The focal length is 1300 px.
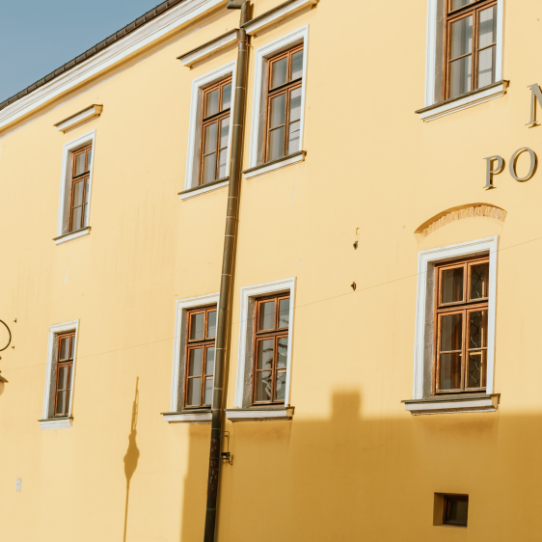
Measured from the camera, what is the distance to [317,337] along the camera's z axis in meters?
17.5

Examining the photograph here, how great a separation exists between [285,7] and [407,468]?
24.2ft

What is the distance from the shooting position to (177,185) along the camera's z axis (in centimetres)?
2142

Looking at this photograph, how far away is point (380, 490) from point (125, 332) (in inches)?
298

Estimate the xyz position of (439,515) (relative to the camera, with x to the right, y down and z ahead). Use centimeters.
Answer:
(197, 286, 1510)

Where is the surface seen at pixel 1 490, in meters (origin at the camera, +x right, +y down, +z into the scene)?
(-5.33, 4.34, 25.84)

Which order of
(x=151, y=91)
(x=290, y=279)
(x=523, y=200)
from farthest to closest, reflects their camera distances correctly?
(x=151, y=91) > (x=290, y=279) > (x=523, y=200)

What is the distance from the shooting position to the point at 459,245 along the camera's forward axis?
15.2 metres

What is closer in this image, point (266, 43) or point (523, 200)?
point (523, 200)

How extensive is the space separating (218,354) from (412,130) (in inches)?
195

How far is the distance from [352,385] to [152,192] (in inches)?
269

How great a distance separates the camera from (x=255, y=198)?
19.3 metres

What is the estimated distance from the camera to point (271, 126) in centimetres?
1952

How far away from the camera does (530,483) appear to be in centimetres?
1381

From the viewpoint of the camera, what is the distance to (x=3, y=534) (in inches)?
1006

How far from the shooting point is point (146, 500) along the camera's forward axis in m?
20.9

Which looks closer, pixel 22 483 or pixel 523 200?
pixel 523 200

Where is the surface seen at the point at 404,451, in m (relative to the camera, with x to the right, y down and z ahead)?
(1.62, 2.19, 15.66)

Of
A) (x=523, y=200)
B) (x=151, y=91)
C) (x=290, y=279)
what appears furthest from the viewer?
(x=151, y=91)

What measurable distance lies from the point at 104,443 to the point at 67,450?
1495 mm

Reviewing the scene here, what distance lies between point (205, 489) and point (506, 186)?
7229 millimetres

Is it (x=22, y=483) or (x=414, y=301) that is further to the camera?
(x=22, y=483)

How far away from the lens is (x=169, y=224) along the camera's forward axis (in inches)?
845
